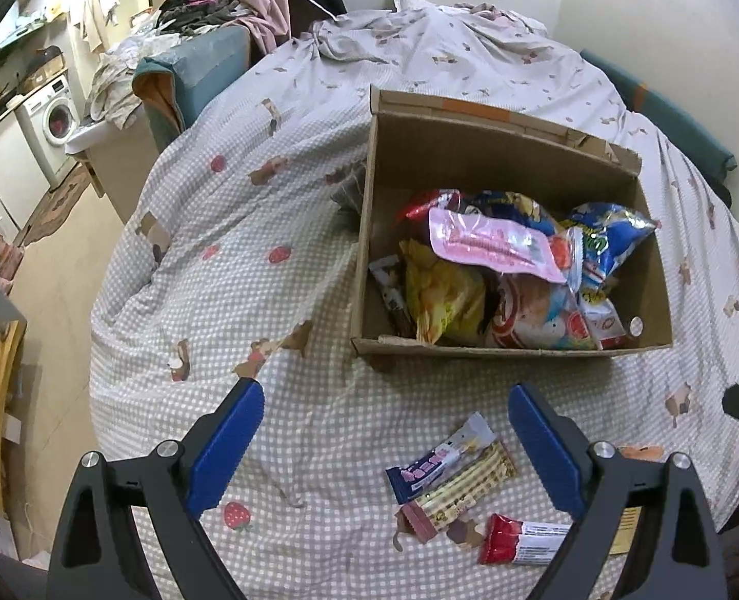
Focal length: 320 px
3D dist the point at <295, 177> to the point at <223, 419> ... 355mm
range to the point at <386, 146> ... 257mm
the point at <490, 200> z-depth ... 261mm
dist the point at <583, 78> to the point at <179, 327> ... 1272mm
